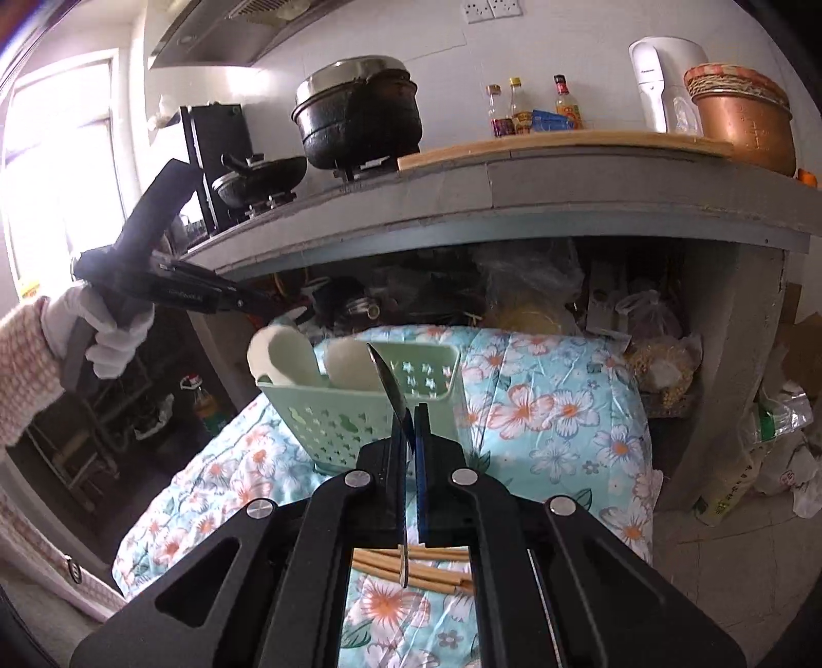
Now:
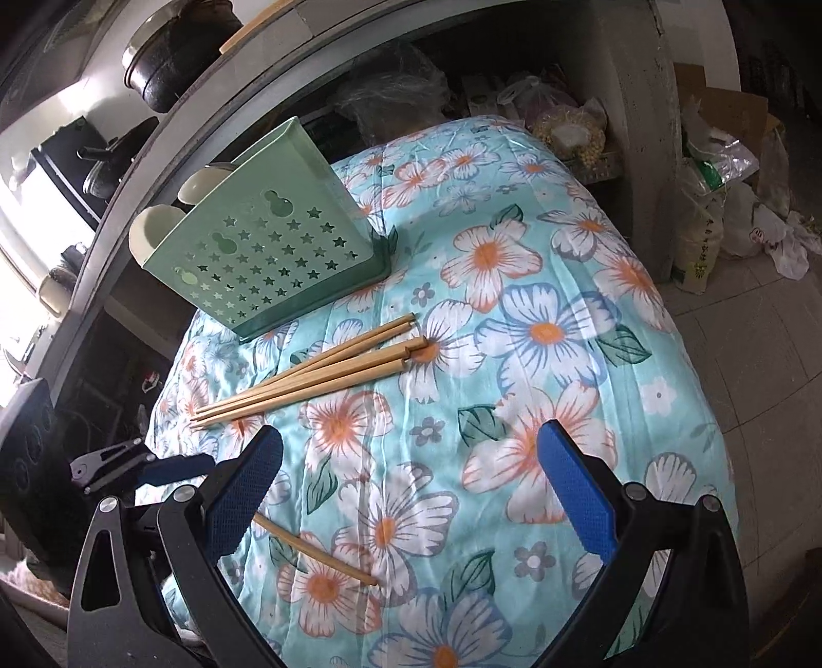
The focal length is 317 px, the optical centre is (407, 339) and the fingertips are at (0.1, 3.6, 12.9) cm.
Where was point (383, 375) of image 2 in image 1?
[436, 589]
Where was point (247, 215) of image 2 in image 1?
[381, 422]
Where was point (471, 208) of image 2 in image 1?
[557, 478]
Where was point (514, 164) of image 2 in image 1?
[606, 436]
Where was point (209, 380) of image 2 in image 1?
[274, 486]
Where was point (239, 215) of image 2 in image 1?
[374, 418]
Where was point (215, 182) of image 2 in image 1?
[364, 380]
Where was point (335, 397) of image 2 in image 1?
[393, 585]
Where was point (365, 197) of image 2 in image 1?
[475, 401]
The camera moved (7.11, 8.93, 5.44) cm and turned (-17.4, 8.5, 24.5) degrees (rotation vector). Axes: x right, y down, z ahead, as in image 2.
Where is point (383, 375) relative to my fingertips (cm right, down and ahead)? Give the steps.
Match in image 1: (436, 589)
Lens distortion: too large to triangulate
Depth by eye ≈ 18.9 cm
Right of the camera = (x − centre x) × depth ÷ focal length = (383 − 407) × 18.9 ÷ 317 = -1.4 cm
Down from the camera = (y − centre y) × depth ÷ focal length = (375 − 339) × 18.9 ÷ 317 = 2.1 cm
Offset = (right, down, depth) − fingertips = (-1.4, 2.1, 18.9) − (0.1, 3.6, 12.9) = (-1.5, -1.5, 6.0) cm
Between the fingers? no
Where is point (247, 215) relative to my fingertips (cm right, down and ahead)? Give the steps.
Match in image 1: (381, 422)
Lens distortion: too large to triangulate
Depth by eye ≈ 19.0 cm
Right of the camera ≈ -11.2 cm
Down from the camera ≈ -8.7 cm
Offset = (right, down, depth) − fingertips = (-11.2, -8.7, 19.0) − (0.1, 3.6, 12.9) = (-11.3, -12.3, 6.1) cm
Between the fingers? no
